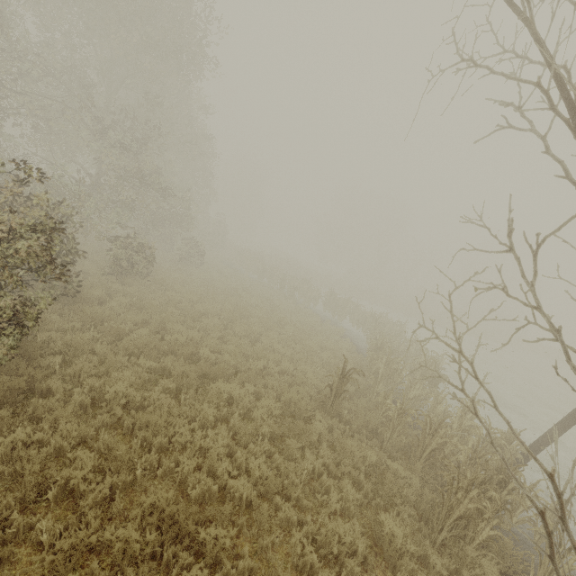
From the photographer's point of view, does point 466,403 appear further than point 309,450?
Yes

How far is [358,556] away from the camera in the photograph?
4758mm

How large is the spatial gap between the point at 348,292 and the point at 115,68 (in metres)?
29.7

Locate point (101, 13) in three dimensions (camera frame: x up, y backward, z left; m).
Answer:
(13.84, -14.55, 9.43)

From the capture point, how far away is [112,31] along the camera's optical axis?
14359mm

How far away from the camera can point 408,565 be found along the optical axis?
15.7 ft

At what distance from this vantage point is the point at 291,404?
26.7 feet

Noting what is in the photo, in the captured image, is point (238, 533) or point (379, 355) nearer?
point (238, 533)

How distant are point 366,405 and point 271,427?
146 inches

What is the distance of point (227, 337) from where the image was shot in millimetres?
11297

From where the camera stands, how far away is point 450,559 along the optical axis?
5074mm

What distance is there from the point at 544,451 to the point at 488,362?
1548 cm

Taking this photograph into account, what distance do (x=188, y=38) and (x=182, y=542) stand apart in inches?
854

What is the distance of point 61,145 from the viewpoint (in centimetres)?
1927

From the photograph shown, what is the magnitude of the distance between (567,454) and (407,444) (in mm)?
9849

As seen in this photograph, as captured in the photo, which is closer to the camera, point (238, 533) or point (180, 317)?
point (238, 533)

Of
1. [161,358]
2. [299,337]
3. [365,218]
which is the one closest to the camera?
[161,358]

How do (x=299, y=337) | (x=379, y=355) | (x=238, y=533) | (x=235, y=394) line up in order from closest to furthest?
1. (x=238, y=533)
2. (x=235, y=394)
3. (x=379, y=355)
4. (x=299, y=337)

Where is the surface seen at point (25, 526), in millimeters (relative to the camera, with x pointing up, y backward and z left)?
(-3172, -3838, 3496)

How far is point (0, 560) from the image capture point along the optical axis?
3.40 meters

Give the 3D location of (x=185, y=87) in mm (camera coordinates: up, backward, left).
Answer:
(14971, -21531, 7637)

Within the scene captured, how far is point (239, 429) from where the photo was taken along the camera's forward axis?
21.6ft

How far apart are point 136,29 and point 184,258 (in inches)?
534
